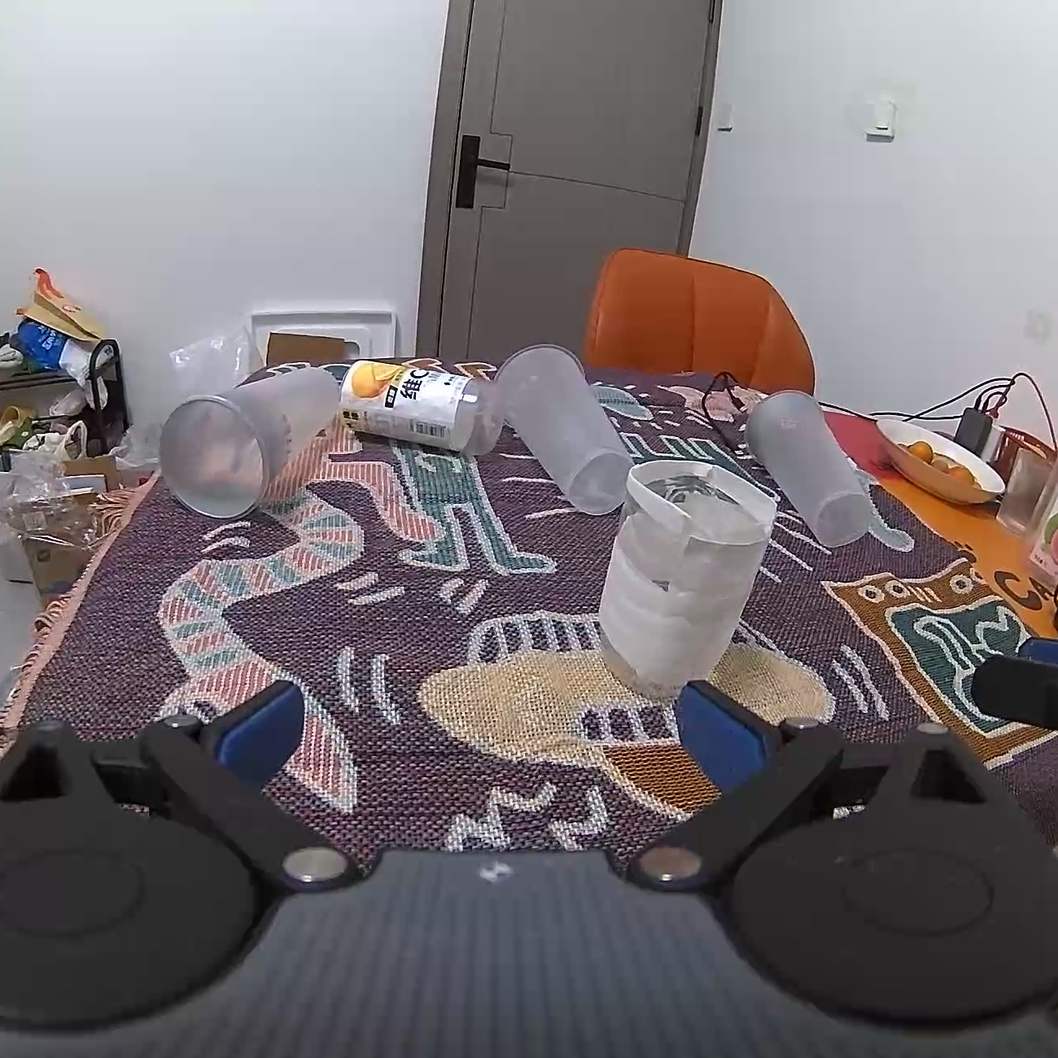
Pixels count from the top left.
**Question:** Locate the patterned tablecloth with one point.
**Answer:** (338, 619)

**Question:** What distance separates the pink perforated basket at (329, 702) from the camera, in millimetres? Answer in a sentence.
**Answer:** I can't answer that: there isn't a pink perforated basket in the photo.

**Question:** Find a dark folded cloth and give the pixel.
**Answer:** The camera can't see the dark folded cloth from here.

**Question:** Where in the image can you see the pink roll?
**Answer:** I can't tell, because I don't see any pink roll.

